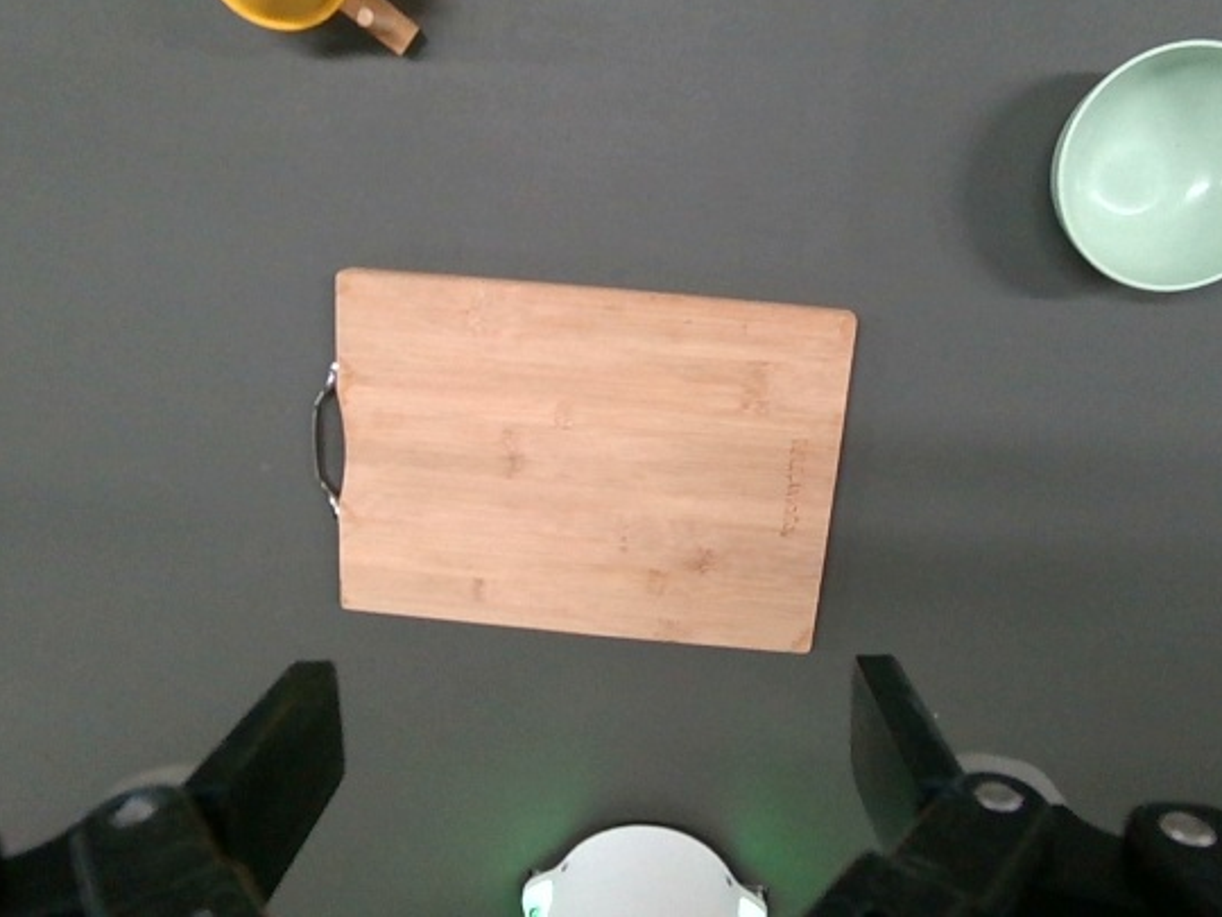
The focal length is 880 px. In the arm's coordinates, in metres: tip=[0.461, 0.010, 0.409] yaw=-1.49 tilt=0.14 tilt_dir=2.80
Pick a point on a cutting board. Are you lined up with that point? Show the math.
Cutting board: pixel (580, 458)
Where the gripper would land: (673, 345)
Gap right in the picture ≈ -0.062 m
Gap up in the picture ≈ -0.074 m
Picture right, in the arm's axes = (cos(yaw), sin(yaw)) = (cos(-1.49), sin(-1.49)) = (0.081, -0.997)
Picture up, in the arm's axes = (-sin(yaw), cos(yaw)) = (0.997, 0.081)
Move = gap right × picture right + gap up × picture up = -0.062 × (0.081, -0.997) + (-0.074) × (0.997, 0.081) = (-0.079, 0.056) m
New position = tip + move = (0.461, 0.010) + (-0.079, 0.056) = (0.382, 0.066) m
Distance to move = √((-0.079)² + 0.056²) = 0.097 m
Lined up (within 0.02 m)? 0.097 ≥ 0.02, so no
